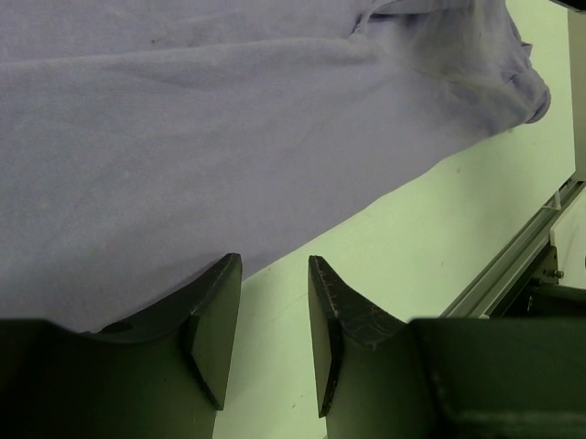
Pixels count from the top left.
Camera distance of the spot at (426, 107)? ~26 cm.
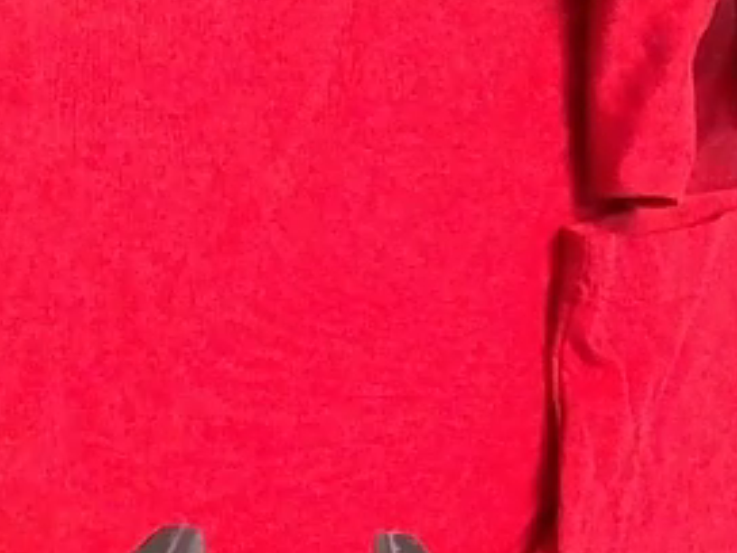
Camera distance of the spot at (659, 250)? ~38 cm.
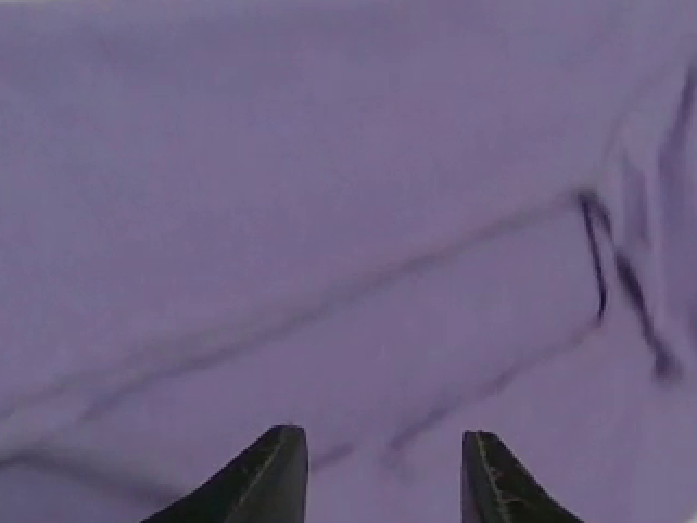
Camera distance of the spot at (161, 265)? ~23 cm.
